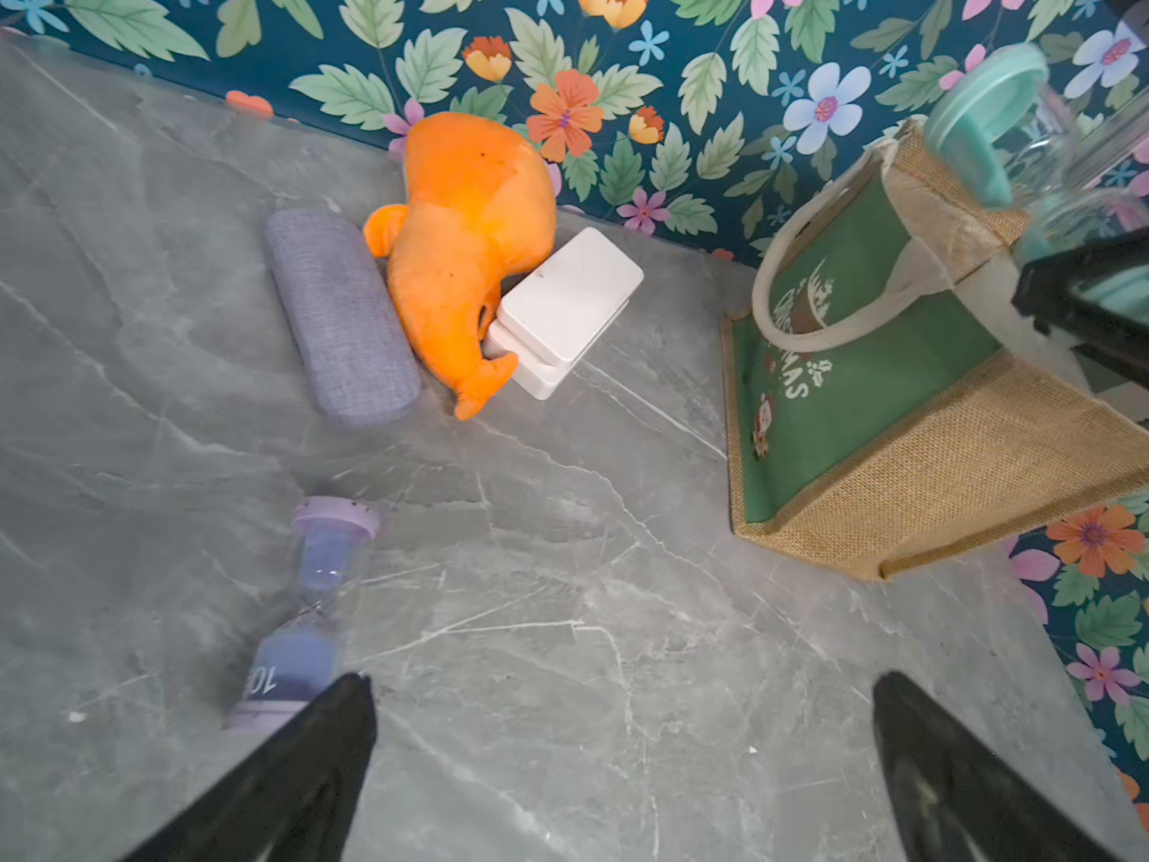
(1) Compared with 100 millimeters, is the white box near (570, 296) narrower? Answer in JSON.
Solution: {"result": true}
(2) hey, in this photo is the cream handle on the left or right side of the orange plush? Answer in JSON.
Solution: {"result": "right"}
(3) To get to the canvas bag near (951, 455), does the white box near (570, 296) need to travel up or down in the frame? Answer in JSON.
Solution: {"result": "down"}
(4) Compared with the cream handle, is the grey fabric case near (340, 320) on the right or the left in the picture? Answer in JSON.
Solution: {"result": "left"}
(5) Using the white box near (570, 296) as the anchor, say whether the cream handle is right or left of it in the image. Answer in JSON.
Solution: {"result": "right"}
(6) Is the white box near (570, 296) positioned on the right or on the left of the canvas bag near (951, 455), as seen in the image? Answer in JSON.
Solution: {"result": "left"}
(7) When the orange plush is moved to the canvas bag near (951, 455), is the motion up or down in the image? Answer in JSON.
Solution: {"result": "down"}
